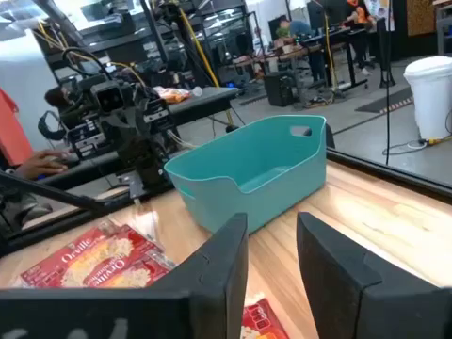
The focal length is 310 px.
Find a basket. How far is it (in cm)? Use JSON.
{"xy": [251, 172], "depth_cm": 65.1}
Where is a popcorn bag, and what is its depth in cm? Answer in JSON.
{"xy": [107, 249], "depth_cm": 50.3}
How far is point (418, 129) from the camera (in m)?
2.818
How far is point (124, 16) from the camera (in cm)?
458.2
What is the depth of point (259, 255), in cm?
42.3
